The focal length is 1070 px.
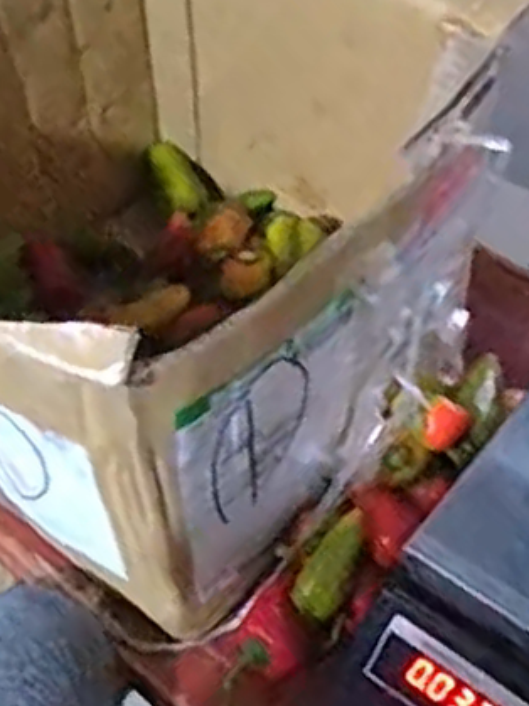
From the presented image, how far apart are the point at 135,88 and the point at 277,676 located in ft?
1.520

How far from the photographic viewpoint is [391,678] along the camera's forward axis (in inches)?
23.80

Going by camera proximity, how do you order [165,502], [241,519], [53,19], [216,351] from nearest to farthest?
1. [216,351]
2. [165,502]
3. [241,519]
4. [53,19]

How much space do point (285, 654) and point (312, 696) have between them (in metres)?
0.032

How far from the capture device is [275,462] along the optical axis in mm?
629

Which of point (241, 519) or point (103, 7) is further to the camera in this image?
point (103, 7)

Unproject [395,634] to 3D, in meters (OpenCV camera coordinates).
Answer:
(0.074, 0.159, 0.606)

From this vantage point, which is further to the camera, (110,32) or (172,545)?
(110,32)

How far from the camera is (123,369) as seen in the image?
0.475m

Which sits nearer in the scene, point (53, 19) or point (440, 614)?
point (440, 614)

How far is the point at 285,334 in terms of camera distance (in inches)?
21.16

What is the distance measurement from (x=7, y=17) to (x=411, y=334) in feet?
1.118

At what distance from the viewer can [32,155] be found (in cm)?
80.9

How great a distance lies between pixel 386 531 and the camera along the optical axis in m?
0.656

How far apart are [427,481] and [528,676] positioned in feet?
0.493

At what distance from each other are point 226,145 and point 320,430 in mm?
359

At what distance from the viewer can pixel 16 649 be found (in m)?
0.606

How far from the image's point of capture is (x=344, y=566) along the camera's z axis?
0.648 meters

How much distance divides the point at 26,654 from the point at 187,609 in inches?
4.16

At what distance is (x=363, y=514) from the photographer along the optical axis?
0.652m

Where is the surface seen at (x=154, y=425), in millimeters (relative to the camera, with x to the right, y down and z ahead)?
(-53, 35, 515)

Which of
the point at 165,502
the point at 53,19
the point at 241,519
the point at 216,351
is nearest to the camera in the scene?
the point at 216,351

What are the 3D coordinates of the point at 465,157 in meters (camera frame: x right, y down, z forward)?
(0.112, -0.109, 0.603)
